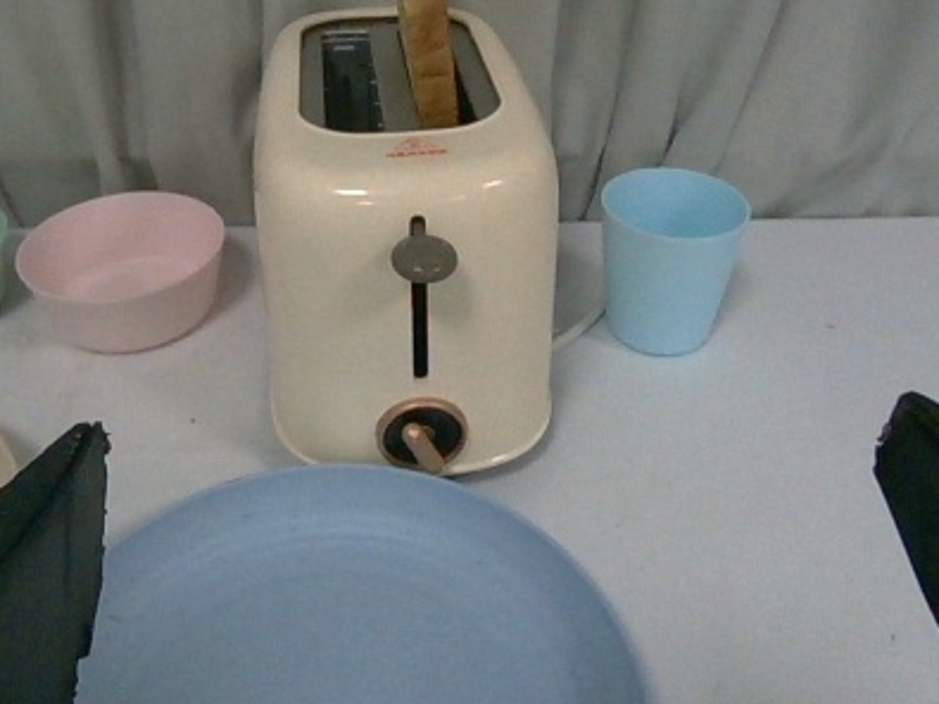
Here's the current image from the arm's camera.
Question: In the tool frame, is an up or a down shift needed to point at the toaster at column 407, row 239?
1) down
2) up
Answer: 1

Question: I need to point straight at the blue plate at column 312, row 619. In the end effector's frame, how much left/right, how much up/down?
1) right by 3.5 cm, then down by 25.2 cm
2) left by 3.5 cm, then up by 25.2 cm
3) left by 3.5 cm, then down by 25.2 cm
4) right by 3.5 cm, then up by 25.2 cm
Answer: 3

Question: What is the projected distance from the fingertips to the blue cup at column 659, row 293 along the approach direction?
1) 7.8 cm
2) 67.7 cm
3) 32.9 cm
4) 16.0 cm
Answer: 3

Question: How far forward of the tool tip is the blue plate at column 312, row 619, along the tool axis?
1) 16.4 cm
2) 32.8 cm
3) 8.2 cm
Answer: 1

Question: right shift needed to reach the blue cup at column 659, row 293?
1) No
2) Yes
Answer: 2

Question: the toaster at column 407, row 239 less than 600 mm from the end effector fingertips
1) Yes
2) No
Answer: 1

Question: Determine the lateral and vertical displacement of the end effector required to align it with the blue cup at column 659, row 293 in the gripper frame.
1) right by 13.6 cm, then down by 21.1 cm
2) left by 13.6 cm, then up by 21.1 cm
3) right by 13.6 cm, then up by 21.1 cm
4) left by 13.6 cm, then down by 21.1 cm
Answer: 1

